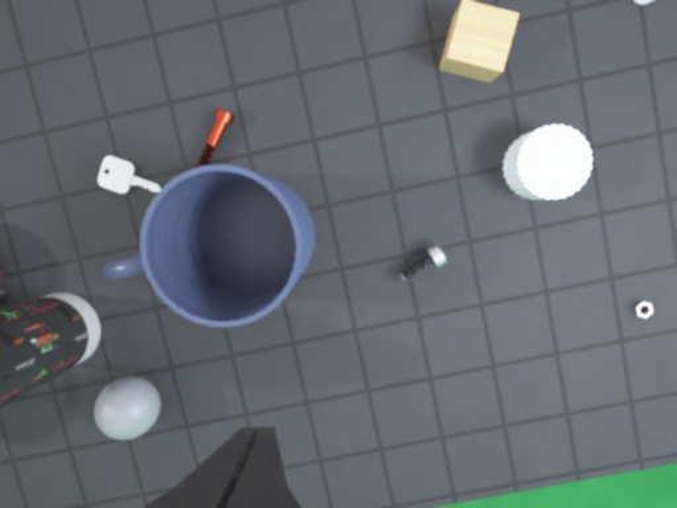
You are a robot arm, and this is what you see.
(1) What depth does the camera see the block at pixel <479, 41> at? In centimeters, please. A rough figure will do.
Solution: The depth is 27 centimeters.
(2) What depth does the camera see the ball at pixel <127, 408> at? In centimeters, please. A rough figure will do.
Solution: The depth is 29 centimeters.
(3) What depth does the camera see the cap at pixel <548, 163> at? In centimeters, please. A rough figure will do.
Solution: The depth is 28 centimeters.
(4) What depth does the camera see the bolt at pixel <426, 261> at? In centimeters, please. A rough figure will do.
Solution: The depth is 30 centimeters.
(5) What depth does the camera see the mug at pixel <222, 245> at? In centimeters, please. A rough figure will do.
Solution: The depth is 31 centimeters.
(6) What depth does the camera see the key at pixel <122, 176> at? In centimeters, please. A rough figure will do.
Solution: The depth is 31 centimeters.
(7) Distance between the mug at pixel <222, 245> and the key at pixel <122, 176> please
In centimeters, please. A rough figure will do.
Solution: About 8 centimeters.
